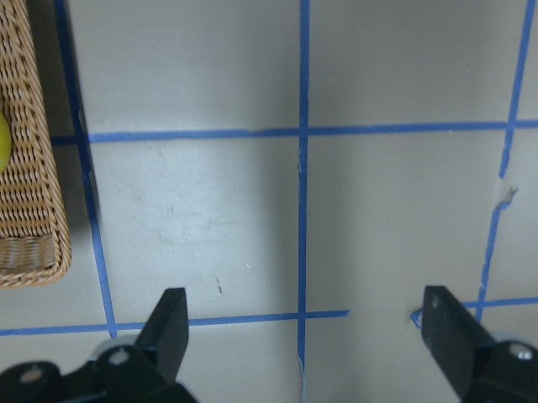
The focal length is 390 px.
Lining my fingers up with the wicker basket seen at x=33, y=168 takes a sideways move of 0.262 metres to the left.
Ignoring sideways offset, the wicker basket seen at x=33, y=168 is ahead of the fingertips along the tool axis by 0.241 metres.
